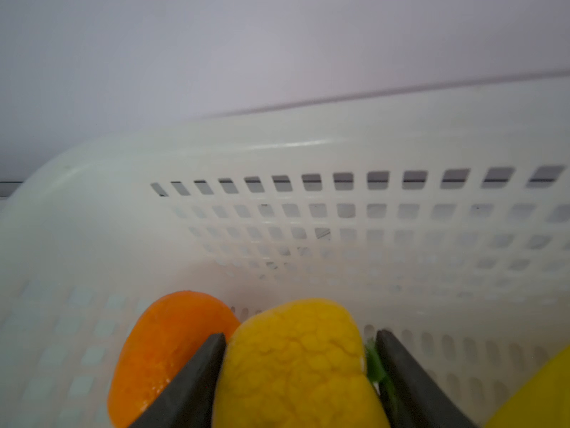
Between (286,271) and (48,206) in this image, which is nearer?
(48,206)

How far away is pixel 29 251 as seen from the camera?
94mm

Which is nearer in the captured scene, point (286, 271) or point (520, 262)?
point (520, 262)

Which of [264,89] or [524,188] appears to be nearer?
[524,188]

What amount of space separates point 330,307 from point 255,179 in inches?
1.98

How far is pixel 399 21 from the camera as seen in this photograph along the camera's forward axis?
3.82 inches

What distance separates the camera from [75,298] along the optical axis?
0.341ft

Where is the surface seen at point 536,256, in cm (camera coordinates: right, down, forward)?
(9.1, 1.4, 8.2)

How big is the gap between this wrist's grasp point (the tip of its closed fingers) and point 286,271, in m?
0.042

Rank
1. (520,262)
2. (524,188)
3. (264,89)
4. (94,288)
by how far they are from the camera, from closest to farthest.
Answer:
(524,188), (520,262), (94,288), (264,89)

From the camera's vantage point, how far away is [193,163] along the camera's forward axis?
0.285 feet

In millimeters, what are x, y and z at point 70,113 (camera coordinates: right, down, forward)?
(-170, -75, 198)

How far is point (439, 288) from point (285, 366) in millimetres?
83

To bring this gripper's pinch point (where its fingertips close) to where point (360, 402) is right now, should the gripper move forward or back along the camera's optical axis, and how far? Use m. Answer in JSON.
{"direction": "back", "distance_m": 0.030}

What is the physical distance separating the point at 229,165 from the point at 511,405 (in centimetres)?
15.1

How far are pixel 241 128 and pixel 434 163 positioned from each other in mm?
60

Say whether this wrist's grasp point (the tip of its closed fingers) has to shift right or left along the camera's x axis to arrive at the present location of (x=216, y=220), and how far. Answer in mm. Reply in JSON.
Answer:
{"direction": "left", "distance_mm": 35}

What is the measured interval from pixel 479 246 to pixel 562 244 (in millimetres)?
23

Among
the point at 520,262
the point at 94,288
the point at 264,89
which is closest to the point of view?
the point at 520,262

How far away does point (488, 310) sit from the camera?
114 mm

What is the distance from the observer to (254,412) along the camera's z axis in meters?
0.067

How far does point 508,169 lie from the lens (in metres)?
0.062

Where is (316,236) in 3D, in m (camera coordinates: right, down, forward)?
(0.014, 0.009, 0.104)

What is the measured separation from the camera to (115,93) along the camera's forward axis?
169 millimetres

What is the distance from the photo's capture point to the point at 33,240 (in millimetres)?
95

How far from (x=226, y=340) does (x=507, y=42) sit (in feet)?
0.544

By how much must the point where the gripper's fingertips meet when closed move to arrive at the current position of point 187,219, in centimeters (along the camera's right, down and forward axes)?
(-4.9, -4.5, 1.9)
